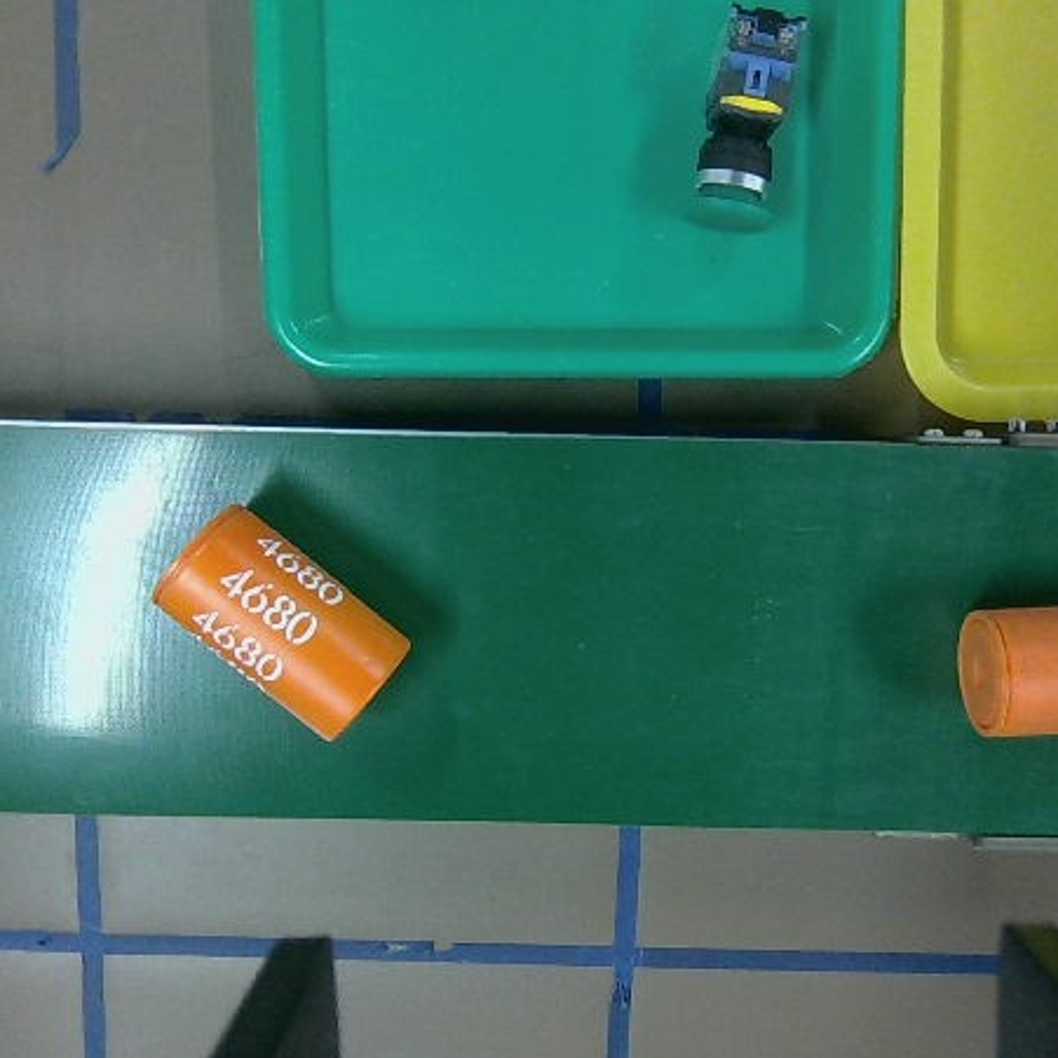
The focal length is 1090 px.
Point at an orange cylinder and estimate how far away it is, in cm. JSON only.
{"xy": [275, 615], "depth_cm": 38.6}
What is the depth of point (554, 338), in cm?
44.8
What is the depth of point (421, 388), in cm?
46.4
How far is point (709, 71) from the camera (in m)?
0.445
